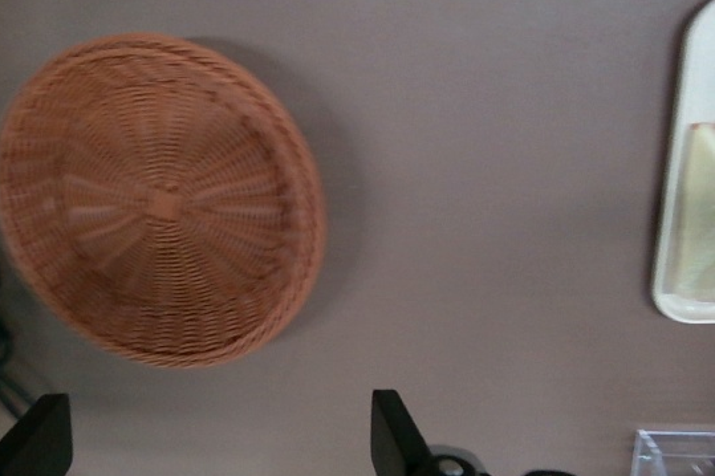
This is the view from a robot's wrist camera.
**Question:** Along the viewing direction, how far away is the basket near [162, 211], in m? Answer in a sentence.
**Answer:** From the viewpoint of this photo, the basket near [162, 211] is 0.482 m away.

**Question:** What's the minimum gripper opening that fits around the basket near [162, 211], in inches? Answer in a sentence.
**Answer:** In reality, the basket near [162, 211] is 11.5 in wide.

